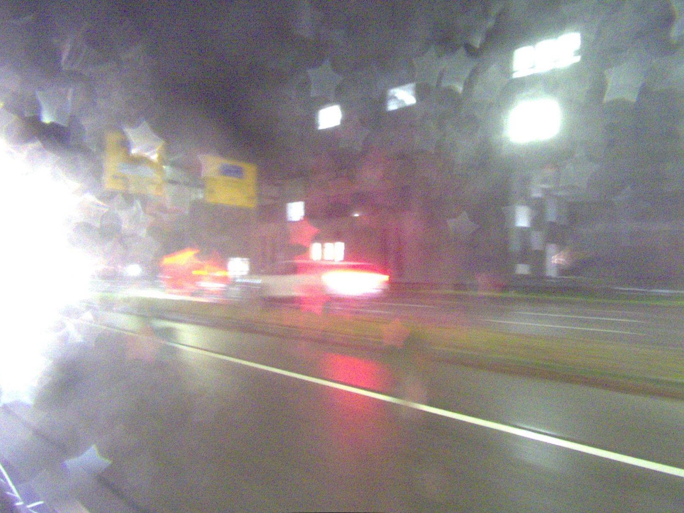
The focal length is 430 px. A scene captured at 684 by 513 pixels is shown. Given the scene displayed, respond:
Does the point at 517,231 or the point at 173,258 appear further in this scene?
the point at 173,258

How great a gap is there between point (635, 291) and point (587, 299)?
726cm

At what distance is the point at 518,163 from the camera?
89.0ft

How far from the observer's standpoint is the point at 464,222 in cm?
2933

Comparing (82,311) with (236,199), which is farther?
(236,199)

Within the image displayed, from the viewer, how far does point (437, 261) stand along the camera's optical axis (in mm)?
30528

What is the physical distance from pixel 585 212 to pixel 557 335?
38.0m

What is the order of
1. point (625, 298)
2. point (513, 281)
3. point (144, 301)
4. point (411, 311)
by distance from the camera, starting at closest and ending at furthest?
point (411, 311) → point (144, 301) → point (625, 298) → point (513, 281)

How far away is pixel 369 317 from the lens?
35.5ft

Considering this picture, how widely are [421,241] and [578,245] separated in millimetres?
19406

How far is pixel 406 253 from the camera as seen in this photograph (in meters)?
32.2

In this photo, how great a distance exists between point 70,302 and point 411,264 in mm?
22406

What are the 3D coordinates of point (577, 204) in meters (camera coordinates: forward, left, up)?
(41.20, -22.66, 4.91)

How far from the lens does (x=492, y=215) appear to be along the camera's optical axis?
92.3 feet

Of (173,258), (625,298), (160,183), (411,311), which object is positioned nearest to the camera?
(411,311)

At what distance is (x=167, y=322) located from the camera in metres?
10.6

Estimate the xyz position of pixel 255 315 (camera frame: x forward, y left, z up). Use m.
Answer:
(9.96, 2.03, -1.33)

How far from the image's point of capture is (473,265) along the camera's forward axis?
28.9 metres

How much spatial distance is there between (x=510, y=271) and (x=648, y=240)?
19.3m

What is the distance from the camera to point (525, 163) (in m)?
26.9

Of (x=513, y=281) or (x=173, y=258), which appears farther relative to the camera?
(x=173, y=258)

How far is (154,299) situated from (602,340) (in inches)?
520

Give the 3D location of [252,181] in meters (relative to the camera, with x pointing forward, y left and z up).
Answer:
(28.90, 6.07, 4.94)
